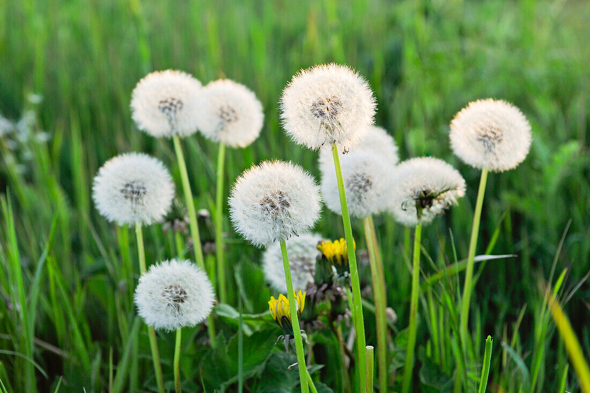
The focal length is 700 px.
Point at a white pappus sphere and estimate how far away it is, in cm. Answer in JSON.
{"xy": [327, 107], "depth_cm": 33.6}
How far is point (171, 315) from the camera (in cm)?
36.8
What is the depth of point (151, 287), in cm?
37.3
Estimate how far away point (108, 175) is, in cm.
43.1
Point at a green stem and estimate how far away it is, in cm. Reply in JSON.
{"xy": [353, 269], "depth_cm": 33.8}
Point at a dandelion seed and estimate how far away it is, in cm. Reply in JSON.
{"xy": [273, 203], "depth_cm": 33.2}
